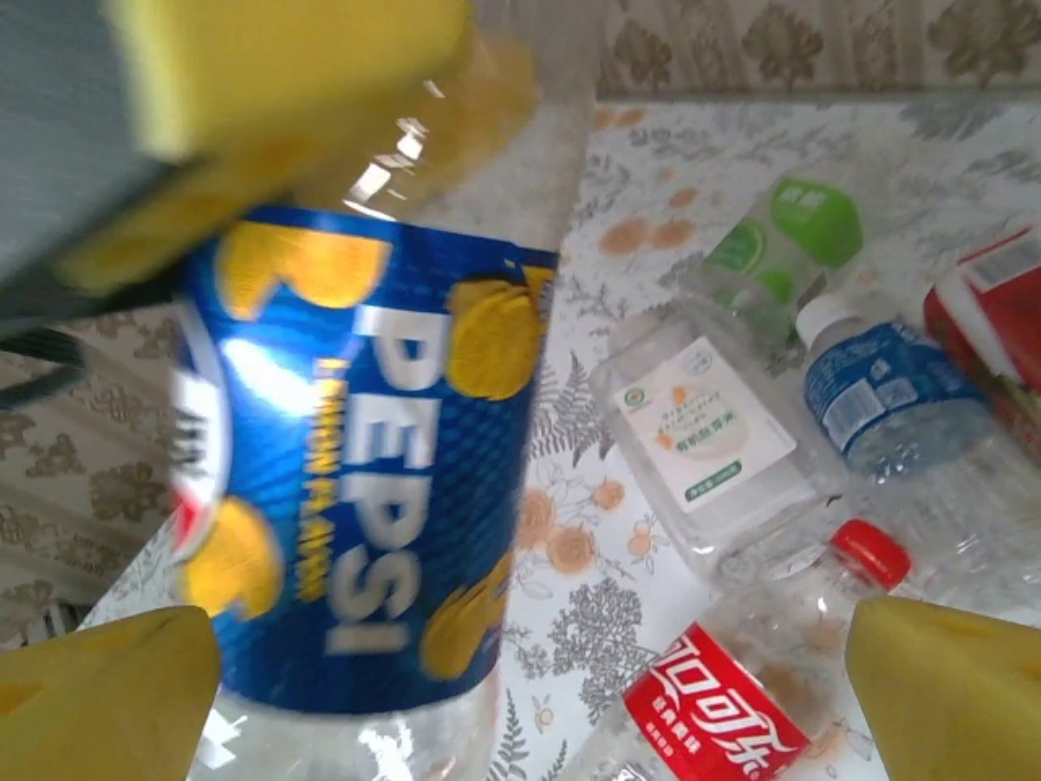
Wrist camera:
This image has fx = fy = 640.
farther from camera: the blue-and-yellow label or the bottle located at [736, 700]?
Farther: the bottle
I'm about to grab the blue-and-yellow label. How wide is it? Roughly is fine.
That'd be about 54 millimeters.
How wide must the gripper open to fit around the red cap? Roughly is fine.
17 millimeters, roughly.
What's the z-distance of the red cap from the camera? Roughly is fine.
Around 256 millimeters.
How far from the bottle located at [736, 700] is the blue-and-yellow label located at [355, 373]? Roughly is fine.
That's roughly 218 millimeters.
